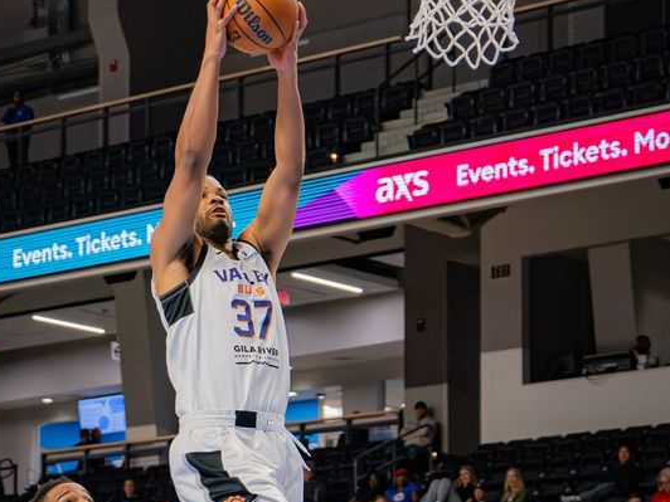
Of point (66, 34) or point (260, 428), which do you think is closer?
point (260, 428)

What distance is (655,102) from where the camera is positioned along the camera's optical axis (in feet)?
57.6

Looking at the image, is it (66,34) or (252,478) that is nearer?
(252,478)

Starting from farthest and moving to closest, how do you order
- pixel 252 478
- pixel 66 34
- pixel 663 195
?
1. pixel 66 34
2. pixel 663 195
3. pixel 252 478

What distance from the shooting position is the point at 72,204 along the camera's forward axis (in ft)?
70.9

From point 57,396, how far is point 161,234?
2562cm

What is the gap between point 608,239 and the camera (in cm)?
2116

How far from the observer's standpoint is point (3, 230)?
2189 cm

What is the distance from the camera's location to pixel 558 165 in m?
18.0

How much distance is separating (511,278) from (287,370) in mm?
15904

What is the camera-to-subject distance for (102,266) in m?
20.7

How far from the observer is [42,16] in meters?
26.4

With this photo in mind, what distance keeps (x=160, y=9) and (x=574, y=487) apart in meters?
10.4

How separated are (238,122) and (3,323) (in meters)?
8.46

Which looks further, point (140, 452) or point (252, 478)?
point (140, 452)

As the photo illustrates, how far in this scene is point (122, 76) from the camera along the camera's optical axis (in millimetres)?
24684

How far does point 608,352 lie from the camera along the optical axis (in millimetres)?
21176

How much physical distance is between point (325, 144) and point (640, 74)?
3538mm

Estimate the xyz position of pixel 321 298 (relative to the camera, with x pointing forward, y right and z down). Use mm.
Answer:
(27949, -195, 701)

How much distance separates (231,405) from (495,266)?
16.4 metres

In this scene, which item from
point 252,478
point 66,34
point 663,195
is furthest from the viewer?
point 66,34

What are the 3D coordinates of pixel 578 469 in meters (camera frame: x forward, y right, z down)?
(17.90, 2.26, 2.04)

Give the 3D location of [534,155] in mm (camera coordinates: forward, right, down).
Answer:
(18095, 1883, -905)
